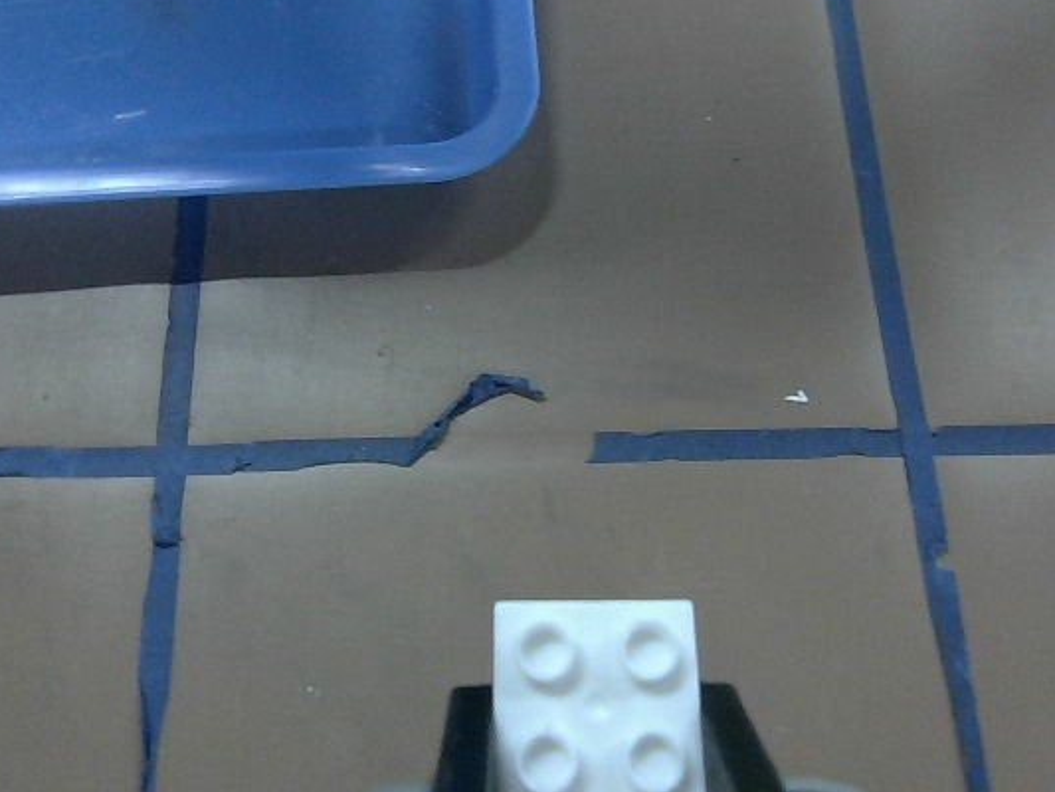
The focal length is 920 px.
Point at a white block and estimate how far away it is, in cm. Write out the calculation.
Pixel: (596, 678)
Edge pixels: (495, 708), (699, 708)
Apparent size = 699 − 495 = 204 px
Real size ≈ 3.1 cm
Distance = focal length × real size / apparent size = 920 × 3.1 / 204 = 14.0 cm
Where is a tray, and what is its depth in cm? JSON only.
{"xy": [66, 66], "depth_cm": 33.7}
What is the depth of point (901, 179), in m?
0.326
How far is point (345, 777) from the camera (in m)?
0.266
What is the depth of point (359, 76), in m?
0.336
